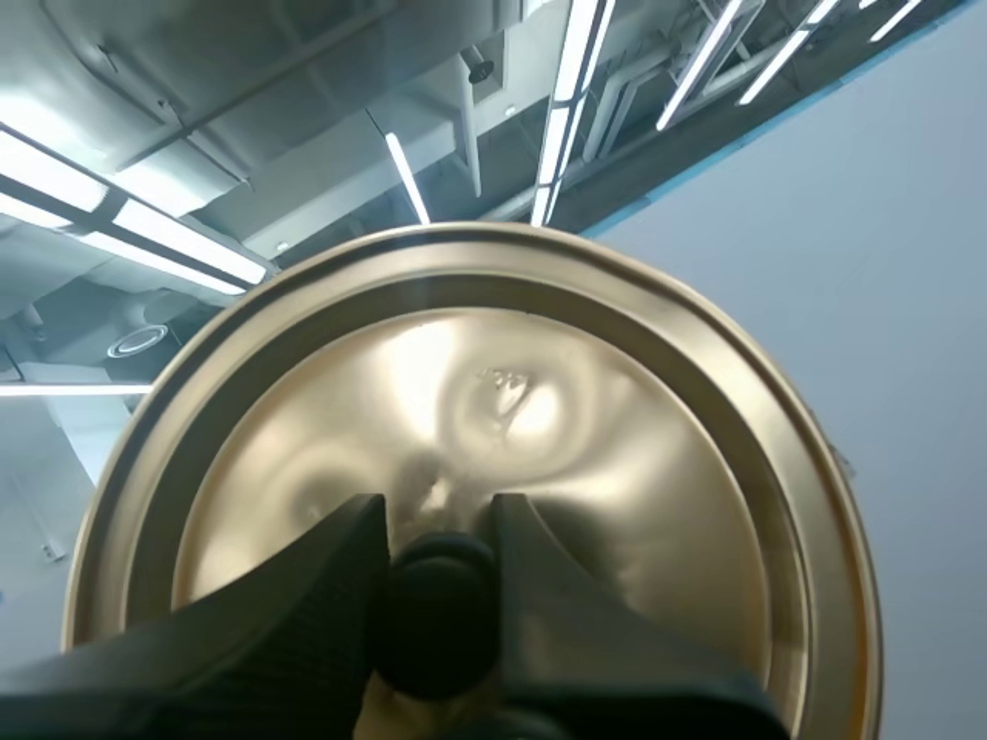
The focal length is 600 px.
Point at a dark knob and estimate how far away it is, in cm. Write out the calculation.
Position in the image: (435, 617)
Opposite edges: (433, 534), (433, 699)
Size in the image = 699 − 534 = 165 px
True size ≈ 3.0 cm
Depth = focal length × true size / size in the image = 600 × 3.0 / 165 = 10.9 cm
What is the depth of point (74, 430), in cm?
311.7
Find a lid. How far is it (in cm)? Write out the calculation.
Position in the image: (617, 447)
Opposite edges: (136, 414), (853, 506)
Size in the image = √((853 − 136)² + (506 − 414)²) = 723 px
True size ≈ 16.2 cm
Depth = focal length × true size / size in the image = 600 × 16.2 / 723 = 13.4 cm
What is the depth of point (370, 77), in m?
2.22
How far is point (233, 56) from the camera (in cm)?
184.5
